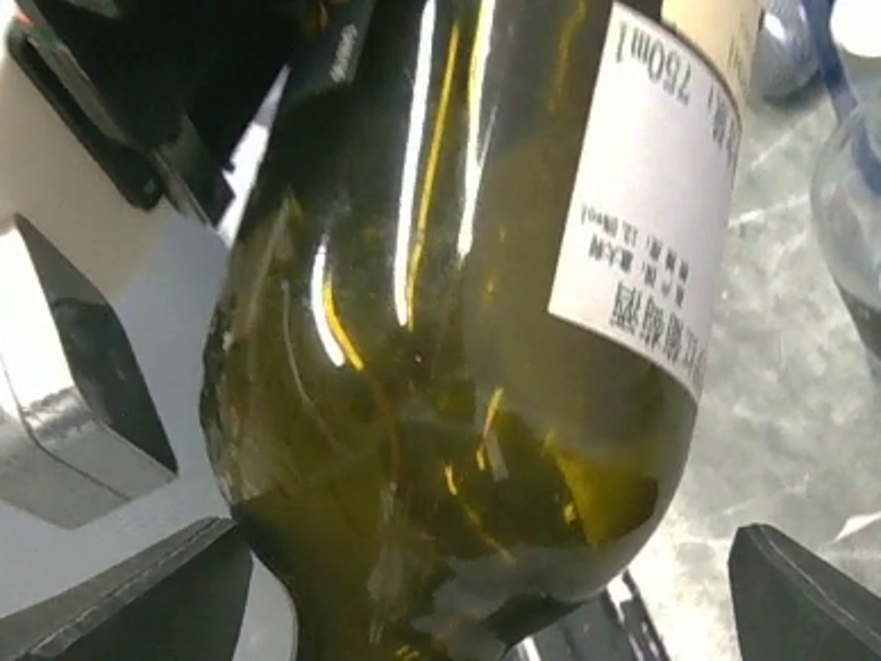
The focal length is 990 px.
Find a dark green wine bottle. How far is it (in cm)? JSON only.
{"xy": [452, 360], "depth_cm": 11.9}
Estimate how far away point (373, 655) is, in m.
0.127
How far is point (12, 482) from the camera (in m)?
0.154
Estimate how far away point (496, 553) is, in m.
0.123
